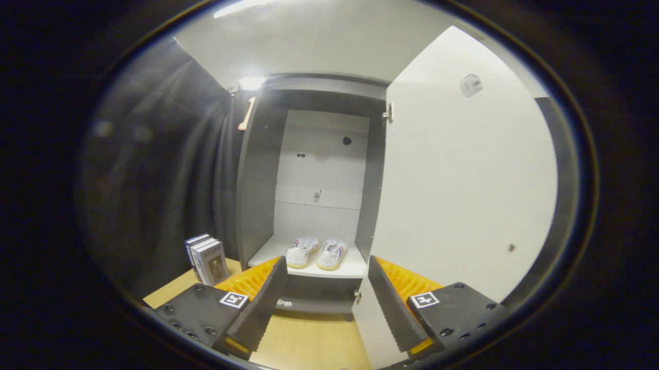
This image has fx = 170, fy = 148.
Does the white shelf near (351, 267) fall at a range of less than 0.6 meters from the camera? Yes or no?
Yes.
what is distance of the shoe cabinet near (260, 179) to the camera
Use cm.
Roughly 47.3 centimeters.
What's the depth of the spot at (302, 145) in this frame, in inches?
Roughly 25.9 inches.
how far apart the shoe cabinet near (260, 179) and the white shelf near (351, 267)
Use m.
Roughly 0.405 meters.
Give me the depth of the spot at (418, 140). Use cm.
Roughly 25.1 centimeters.
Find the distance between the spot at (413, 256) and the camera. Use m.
Roughly 0.233 meters.
